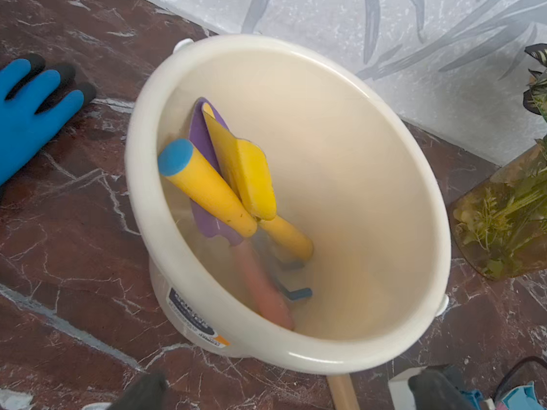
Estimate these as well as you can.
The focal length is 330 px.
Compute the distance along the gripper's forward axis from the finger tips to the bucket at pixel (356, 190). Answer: Estimated 8.6in.
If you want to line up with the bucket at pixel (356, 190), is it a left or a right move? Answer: Easy: right.
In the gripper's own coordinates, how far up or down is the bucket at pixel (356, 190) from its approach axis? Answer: Go 1.6in down.
